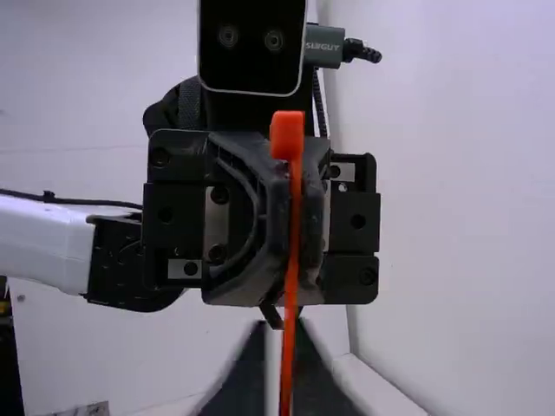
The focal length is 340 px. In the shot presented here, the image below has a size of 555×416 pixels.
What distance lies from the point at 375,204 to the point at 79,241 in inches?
7.41

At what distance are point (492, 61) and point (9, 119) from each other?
90.7 centimetres

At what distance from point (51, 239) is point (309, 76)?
0.197m

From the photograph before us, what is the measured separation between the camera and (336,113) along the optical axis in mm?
954

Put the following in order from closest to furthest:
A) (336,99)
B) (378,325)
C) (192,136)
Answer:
(192,136) → (378,325) → (336,99)

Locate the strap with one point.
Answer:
(293, 276)

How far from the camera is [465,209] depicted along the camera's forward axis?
57.5cm

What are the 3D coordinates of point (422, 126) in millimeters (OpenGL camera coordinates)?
(276, 163, -647)

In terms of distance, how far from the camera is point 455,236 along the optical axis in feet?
1.964

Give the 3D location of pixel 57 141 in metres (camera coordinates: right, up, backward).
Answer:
(-0.480, 0.153, -0.731)

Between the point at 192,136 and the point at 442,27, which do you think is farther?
the point at 442,27

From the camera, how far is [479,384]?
57.4cm

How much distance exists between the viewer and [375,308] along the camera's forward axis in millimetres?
854

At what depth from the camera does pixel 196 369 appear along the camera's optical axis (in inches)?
2.62

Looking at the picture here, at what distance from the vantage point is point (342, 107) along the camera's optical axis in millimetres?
922

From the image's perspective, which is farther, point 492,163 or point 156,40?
point 156,40

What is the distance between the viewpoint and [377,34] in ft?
2.449

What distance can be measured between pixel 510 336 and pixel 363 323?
436 mm
